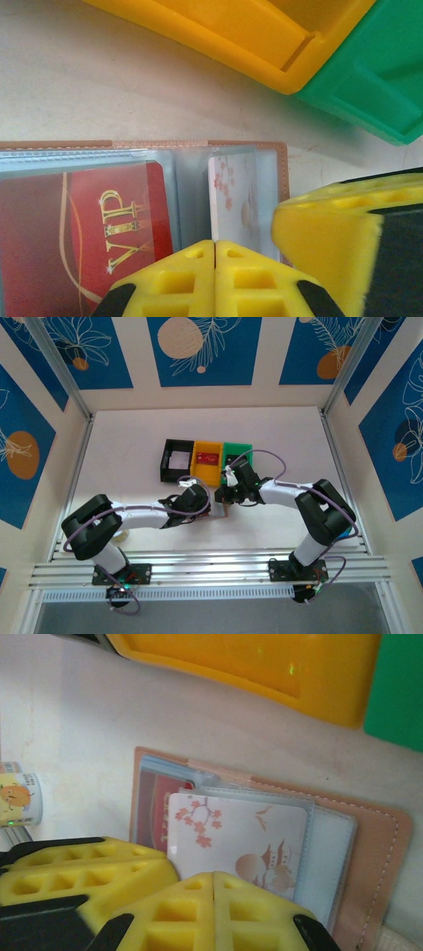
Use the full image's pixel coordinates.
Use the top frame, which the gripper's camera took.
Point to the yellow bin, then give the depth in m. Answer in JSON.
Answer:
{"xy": [251, 33], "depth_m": 0.108}

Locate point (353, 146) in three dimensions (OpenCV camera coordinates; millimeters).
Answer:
(115, -10, 209)

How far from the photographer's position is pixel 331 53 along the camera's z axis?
119 mm

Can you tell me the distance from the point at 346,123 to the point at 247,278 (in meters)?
0.176

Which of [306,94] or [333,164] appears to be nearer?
[306,94]

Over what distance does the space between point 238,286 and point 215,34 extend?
0.300 feet

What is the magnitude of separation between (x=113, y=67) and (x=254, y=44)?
0.204 ft

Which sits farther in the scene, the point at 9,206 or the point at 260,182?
the point at 260,182

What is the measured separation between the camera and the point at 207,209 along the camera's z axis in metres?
0.124

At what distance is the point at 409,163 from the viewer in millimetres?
261

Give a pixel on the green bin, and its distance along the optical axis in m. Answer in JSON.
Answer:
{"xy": [376, 86], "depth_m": 0.147}

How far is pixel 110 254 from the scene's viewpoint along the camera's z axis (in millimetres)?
97

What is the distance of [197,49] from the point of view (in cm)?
10.7

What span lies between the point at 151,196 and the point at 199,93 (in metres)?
0.059

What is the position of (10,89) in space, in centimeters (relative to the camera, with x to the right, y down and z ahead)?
(-7.3, -2.5, 9.3)

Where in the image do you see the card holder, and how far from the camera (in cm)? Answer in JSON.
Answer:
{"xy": [158, 143], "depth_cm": 12.0}

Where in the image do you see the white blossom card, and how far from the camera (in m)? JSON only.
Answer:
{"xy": [234, 198], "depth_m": 0.125}

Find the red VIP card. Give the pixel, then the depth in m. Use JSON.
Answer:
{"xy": [112, 218], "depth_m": 0.099}

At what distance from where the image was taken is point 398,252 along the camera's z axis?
2.74 inches

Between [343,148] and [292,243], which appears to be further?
[343,148]

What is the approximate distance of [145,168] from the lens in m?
0.111

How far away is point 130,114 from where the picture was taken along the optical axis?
0.115 m
